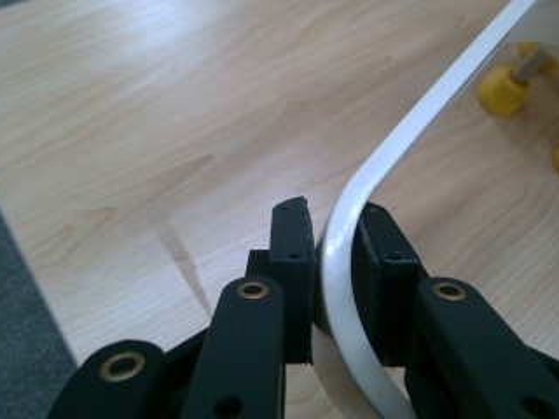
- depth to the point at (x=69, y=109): 0.27 meters
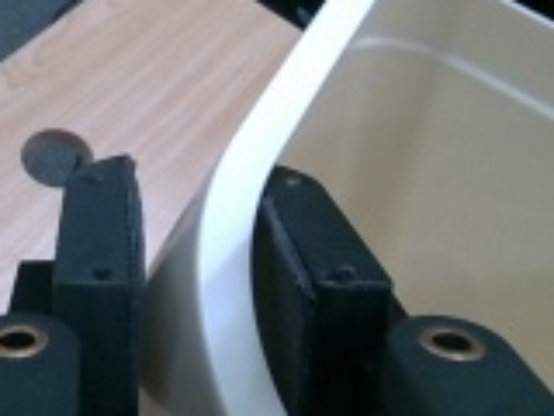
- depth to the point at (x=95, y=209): 0.09 meters
